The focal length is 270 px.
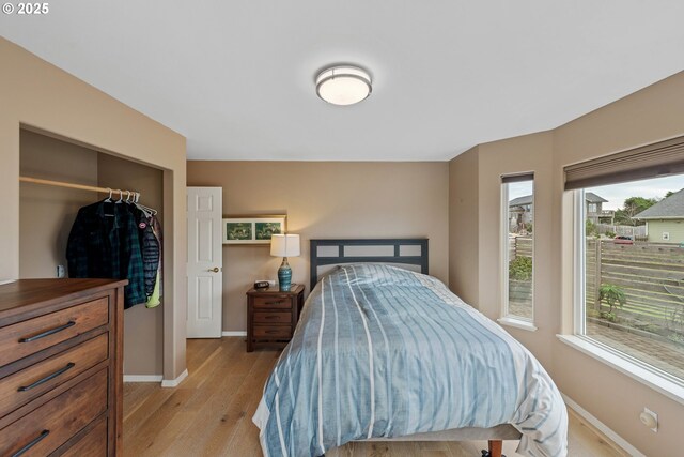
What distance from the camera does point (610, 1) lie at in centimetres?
106

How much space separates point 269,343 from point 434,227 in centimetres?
252

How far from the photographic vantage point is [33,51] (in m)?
1.37

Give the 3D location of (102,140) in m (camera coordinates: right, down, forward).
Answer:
(-1.58, -0.58, 1.78)

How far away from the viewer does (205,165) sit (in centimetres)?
360

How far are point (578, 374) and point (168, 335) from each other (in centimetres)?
353

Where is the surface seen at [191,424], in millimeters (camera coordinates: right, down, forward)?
(-1120, 1459, 2021)

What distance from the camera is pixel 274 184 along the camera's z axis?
3.61 m

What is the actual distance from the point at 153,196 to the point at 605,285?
13.0 ft

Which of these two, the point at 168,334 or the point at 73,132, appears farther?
the point at 168,334

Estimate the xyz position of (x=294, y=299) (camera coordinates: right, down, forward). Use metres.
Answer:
(-0.56, 0.82, 3.16)

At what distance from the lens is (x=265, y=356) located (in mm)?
3070

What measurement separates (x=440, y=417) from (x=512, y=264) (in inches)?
75.4

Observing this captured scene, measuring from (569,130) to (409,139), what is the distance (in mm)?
1310

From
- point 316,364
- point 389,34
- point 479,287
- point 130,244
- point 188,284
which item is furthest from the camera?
point 188,284

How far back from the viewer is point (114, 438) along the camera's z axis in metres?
1.27

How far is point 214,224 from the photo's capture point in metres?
3.46

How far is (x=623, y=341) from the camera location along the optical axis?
202cm

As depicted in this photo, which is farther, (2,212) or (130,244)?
(130,244)

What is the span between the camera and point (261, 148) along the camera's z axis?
10.1ft

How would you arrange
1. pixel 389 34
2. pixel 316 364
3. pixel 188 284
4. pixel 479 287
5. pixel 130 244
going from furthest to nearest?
pixel 188 284, pixel 479 287, pixel 130 244, pixel 316 364, pixel 389 34

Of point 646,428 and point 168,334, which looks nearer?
point 646,428

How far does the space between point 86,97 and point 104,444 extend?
1.91m
